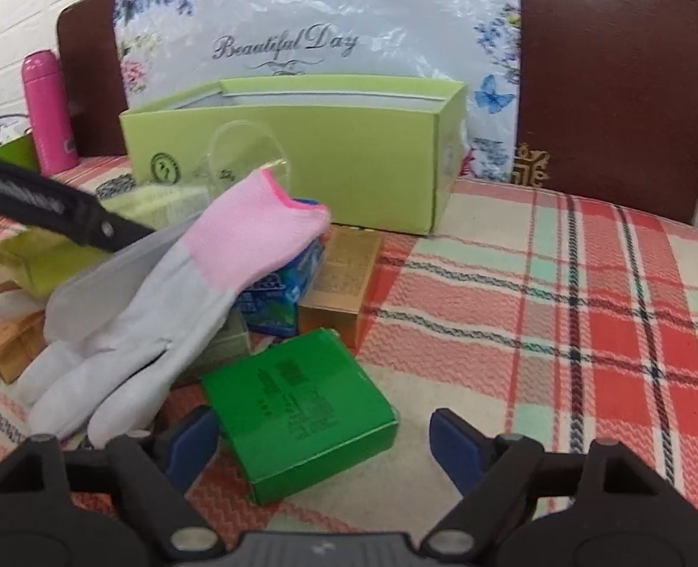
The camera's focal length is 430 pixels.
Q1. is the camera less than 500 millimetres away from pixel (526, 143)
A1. yes

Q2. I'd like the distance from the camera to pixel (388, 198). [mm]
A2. 294 millimetres

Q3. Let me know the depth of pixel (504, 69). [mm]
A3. 354 millimetres

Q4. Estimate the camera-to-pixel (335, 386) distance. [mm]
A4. 174 millimetres

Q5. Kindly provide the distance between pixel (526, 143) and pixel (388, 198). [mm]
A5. 187 millimetres

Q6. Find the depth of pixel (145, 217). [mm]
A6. 230 millimetres

